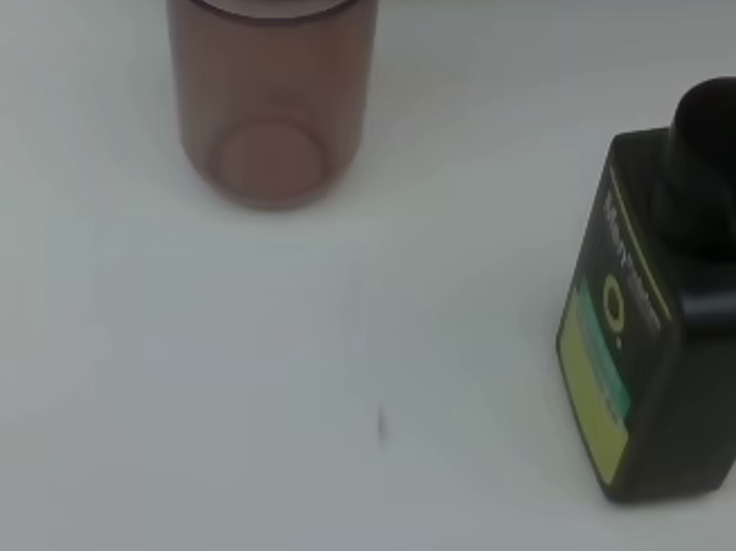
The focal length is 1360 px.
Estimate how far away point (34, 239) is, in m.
0.461
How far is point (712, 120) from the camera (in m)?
0.323
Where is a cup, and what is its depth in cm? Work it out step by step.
Pixel: (271, 43)
Opposite edges: (172, 43), (372, 43)
Apparent size = 372 − 172 = 200 px
Real size ≈ 6.3 cm
Distance = focal length × real size / apparent size = 1360 × 6.3 / 200 = 42.8 cm
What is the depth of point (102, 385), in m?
0.426
